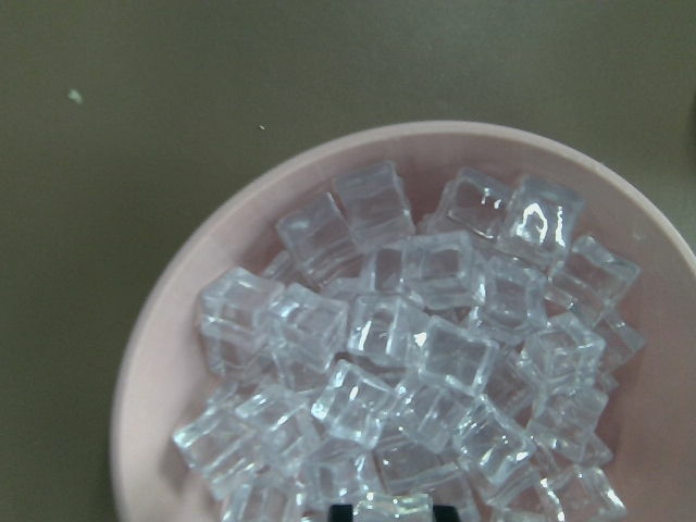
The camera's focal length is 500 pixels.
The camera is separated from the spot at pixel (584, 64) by 25 centimetres.
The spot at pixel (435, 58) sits 24 centimetres from the camera.
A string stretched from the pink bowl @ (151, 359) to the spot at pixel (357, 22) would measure 18 centimetres.
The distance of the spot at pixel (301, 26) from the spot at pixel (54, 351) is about 19 centimetres.
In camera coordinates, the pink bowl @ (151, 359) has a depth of 15 centimetres.
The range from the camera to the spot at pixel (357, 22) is 24 centimetres.
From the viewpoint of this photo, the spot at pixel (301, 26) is 23 centimetres away.
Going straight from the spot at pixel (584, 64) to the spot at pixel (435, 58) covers 8 centimetres.
